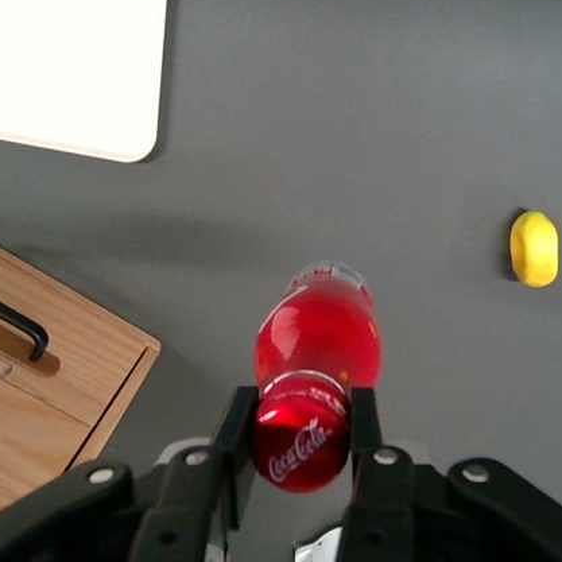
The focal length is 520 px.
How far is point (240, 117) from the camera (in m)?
0.540
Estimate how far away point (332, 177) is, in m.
0.562
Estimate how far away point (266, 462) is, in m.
0.133
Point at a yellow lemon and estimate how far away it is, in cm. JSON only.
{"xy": [534, 241], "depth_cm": 53.9}
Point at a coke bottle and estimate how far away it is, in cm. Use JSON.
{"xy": [318, 340], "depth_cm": 18.0}
